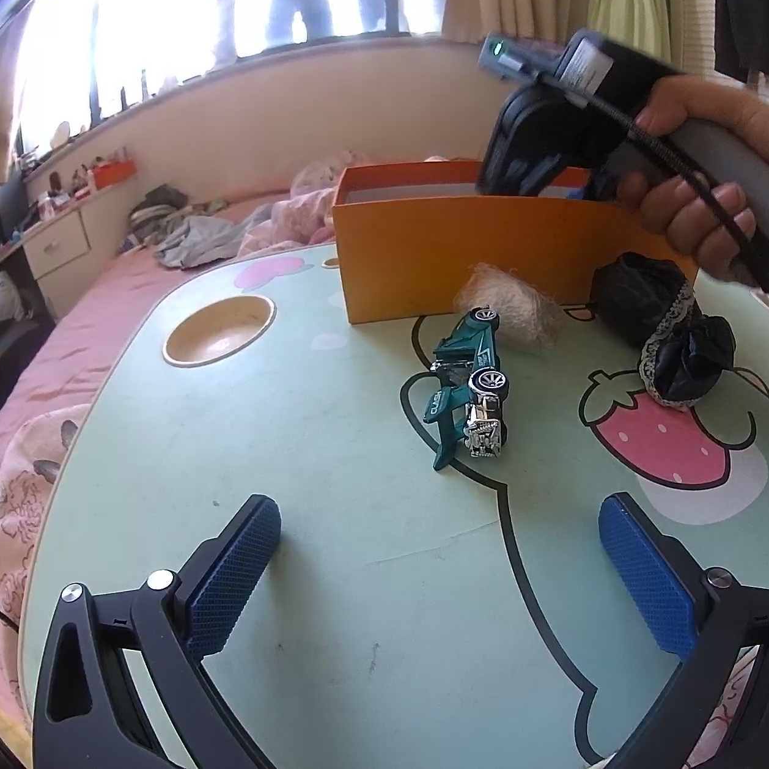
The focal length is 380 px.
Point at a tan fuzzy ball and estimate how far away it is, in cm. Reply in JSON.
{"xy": [514, 311], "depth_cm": 15.9}
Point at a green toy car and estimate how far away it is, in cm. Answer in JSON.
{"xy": [471, 390], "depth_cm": 11.7}
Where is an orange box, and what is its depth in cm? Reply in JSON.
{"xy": [471, 262], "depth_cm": 17.8}
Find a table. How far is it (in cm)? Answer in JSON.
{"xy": [318, 525], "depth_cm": 10.8}
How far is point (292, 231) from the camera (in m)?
0.504
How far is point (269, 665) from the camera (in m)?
0.073
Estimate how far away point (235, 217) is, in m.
0.993
